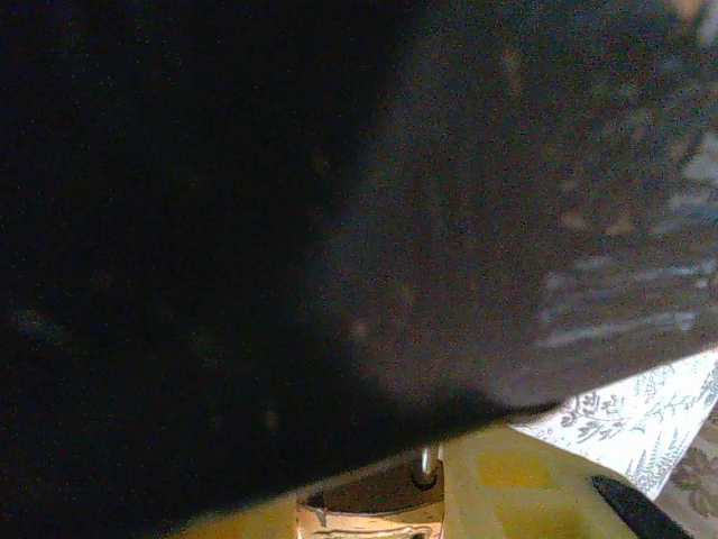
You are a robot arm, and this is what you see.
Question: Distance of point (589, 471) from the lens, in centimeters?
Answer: I'd say 6.5 centimeters.

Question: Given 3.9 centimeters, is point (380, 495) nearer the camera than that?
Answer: no

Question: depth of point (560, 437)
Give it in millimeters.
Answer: Somewhere near 252 millimeters.

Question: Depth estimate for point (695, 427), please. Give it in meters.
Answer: The depth is 0.405 meters.

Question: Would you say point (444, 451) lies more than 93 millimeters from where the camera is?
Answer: no

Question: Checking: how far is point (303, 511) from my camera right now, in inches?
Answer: That's 2.9 inches.

